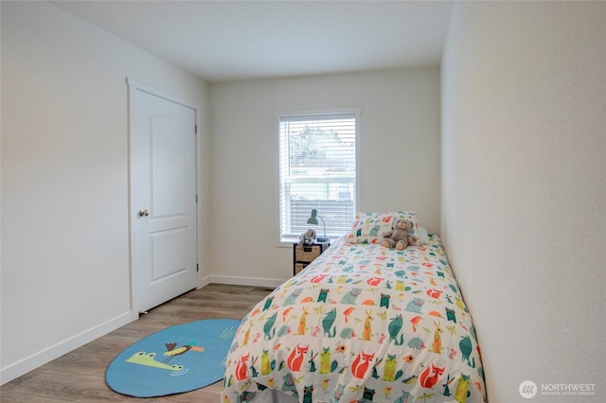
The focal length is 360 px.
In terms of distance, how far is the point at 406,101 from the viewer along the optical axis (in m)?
3.85

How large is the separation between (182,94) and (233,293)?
7.47ft

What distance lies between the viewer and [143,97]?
131 inches

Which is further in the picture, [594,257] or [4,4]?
[4,4]

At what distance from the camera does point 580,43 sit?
0.55m

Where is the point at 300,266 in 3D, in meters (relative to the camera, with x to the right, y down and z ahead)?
(-0.03, 0.69, 3.77)

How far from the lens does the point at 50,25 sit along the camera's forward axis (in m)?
2.47

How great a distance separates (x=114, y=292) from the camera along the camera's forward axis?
302cm

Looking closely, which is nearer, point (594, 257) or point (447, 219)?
point (594, 257)

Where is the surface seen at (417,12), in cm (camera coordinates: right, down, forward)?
(84, -139, 262)

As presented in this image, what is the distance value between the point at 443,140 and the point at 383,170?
30.7 inches

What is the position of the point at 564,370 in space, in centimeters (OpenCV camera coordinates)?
(46, 30, 63)

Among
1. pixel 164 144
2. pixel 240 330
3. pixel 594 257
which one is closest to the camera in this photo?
pixel 594 257

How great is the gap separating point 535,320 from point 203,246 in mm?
3967

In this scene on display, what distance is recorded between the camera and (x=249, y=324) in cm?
166

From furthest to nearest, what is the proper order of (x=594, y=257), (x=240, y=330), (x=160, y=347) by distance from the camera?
1. (x=160, y=347)
2. (x=240, y=330)
3. (x=594, y=257)

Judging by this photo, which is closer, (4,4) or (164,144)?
(4,4)

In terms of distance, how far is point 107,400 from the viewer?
1.99 m

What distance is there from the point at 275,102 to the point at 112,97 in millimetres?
1790

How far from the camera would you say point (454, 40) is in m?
2.32

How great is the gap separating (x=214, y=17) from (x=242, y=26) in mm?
245

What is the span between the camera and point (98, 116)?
9.36ft

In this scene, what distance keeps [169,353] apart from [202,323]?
1.89 ft
